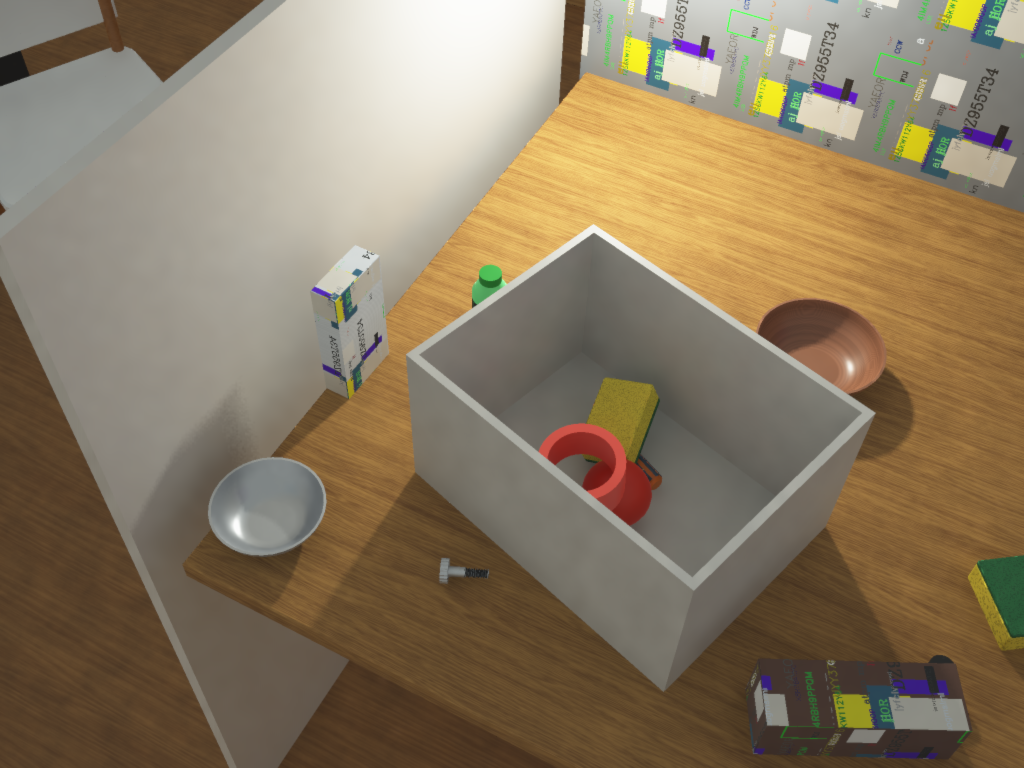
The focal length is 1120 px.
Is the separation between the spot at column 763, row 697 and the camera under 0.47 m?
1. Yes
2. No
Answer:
2
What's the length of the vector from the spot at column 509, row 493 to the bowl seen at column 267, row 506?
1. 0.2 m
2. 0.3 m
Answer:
2
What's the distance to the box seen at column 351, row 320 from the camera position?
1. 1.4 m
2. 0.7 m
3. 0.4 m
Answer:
1
